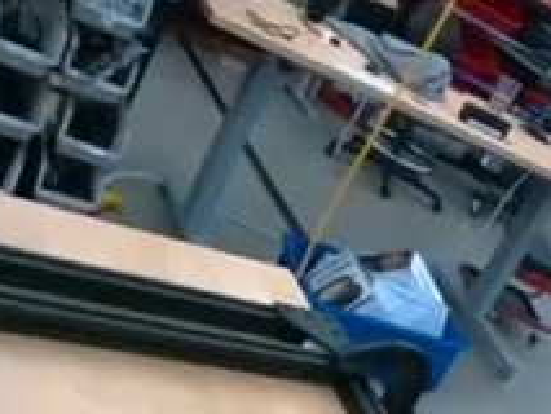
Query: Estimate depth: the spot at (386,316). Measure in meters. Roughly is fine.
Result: ~2.42 m
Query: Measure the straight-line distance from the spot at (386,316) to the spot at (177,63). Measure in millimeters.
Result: ~2432 mm
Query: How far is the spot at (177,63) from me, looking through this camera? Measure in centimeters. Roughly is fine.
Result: ~449 cm
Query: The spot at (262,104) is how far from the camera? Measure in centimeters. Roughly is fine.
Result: ~262 cm
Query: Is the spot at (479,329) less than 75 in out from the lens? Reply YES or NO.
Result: NO
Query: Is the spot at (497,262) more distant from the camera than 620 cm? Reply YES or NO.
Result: NO
